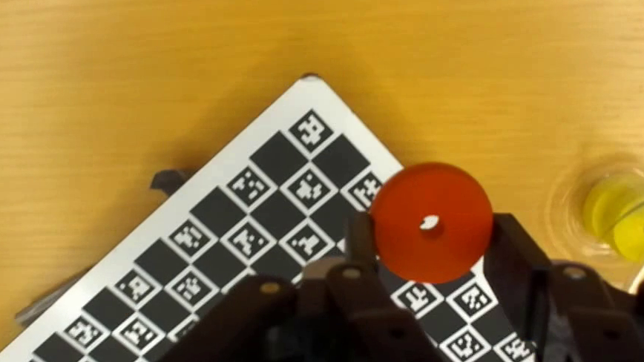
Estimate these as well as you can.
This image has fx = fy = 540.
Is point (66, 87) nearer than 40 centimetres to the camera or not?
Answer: Yep.
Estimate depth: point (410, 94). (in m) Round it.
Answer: 0.26 metres.
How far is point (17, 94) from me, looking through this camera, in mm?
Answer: 269 millimetres.
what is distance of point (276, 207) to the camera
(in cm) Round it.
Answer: 26 centimetres.
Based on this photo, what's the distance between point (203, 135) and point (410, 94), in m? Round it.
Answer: 0.10 metres.
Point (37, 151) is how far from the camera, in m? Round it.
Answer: 0.28 metres.
